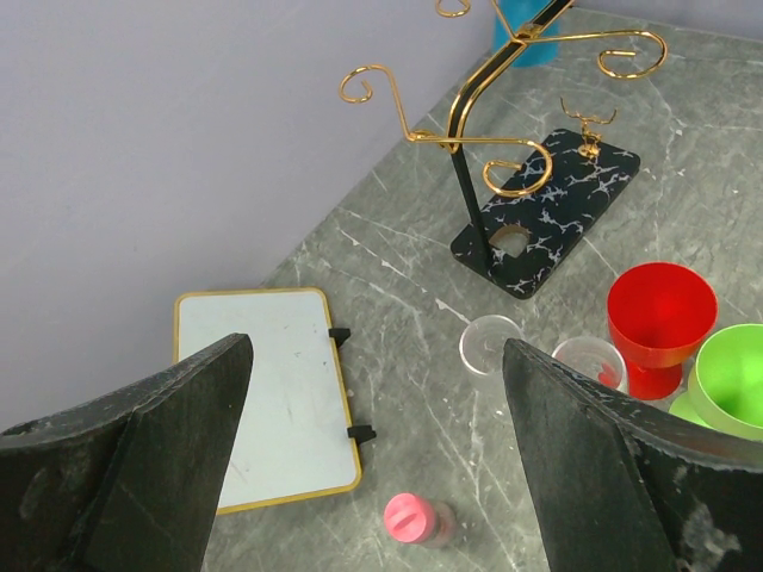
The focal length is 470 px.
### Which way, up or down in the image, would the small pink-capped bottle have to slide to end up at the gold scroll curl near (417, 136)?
up

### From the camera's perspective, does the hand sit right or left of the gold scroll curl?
left

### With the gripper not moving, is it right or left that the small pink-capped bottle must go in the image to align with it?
left

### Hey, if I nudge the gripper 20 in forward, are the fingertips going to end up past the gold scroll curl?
yes

